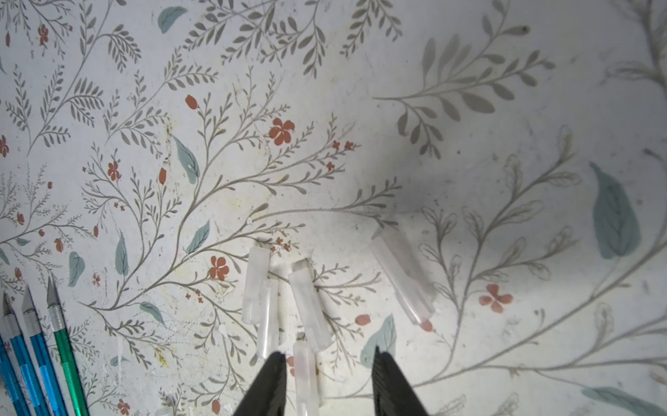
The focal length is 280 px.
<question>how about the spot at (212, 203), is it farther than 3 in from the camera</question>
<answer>Yes</answer>
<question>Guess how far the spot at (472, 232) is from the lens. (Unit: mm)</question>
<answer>Its depth is about 122 mm.</answer>
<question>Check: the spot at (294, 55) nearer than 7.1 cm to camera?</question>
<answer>No</answer>
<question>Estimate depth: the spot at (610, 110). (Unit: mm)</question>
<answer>Roughly 102 mm from the viewpoint.</answer>
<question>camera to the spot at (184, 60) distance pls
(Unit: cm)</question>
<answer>Its depth is about 16.4 cm.</answer>
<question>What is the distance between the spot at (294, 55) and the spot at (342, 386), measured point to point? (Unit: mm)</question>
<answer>approx 167 mm</answer>
